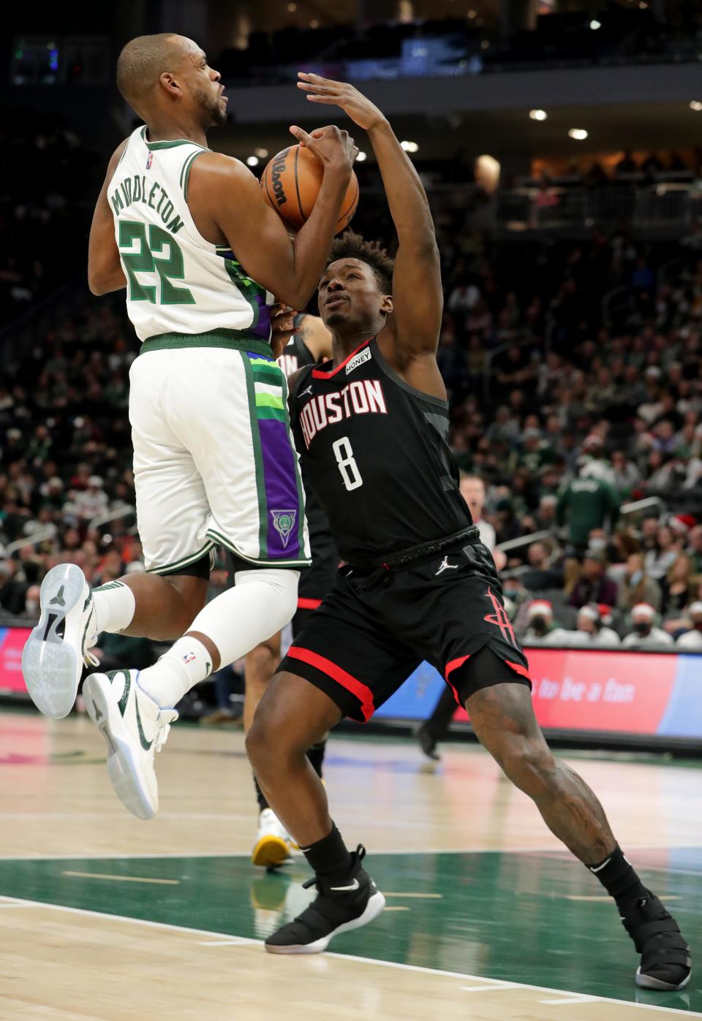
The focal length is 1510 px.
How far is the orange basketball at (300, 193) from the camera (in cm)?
423.8
